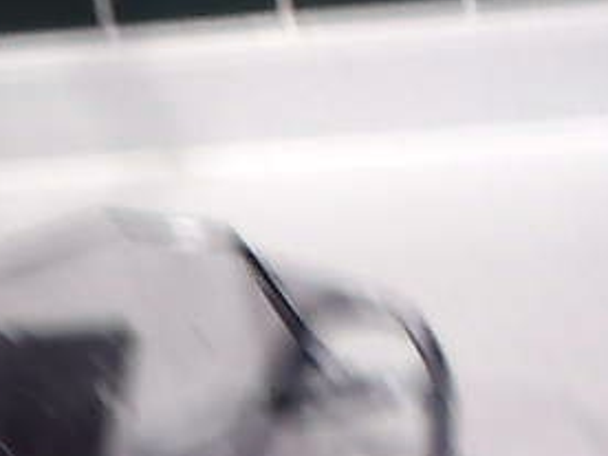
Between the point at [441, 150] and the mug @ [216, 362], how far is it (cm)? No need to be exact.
15

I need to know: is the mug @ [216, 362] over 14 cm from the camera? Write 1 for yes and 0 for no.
1

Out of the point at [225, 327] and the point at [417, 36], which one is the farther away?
point at [417, 36]

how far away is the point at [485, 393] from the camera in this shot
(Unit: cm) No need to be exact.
31

